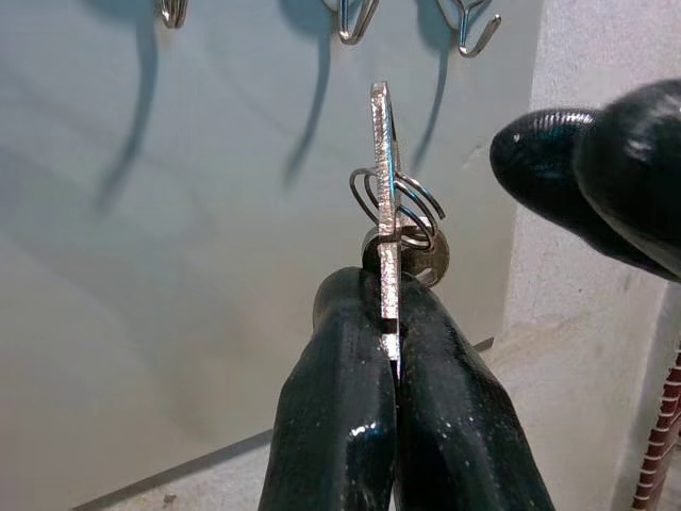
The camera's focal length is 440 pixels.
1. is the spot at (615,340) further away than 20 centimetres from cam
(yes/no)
yes
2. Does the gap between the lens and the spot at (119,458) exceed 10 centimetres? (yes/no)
yes
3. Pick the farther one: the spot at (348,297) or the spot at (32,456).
the spot at (32,456)
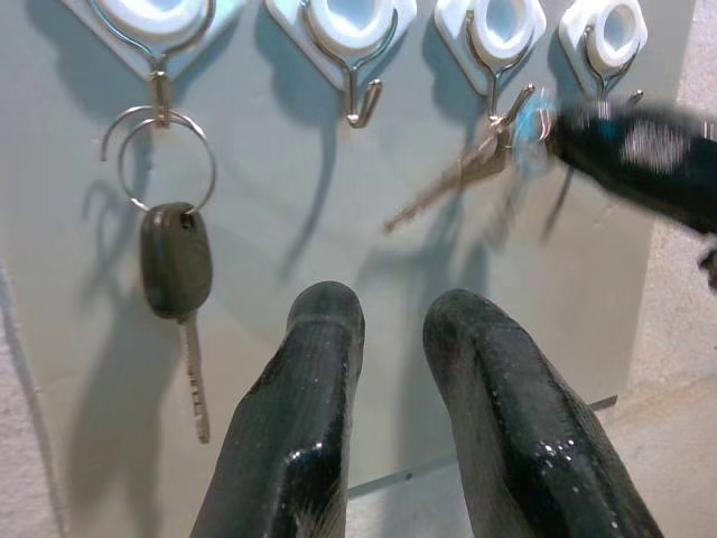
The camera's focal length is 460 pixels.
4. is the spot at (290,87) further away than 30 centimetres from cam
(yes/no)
no
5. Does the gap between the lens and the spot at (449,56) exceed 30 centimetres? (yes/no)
no
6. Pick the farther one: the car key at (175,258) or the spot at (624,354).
the spot at (624,354)
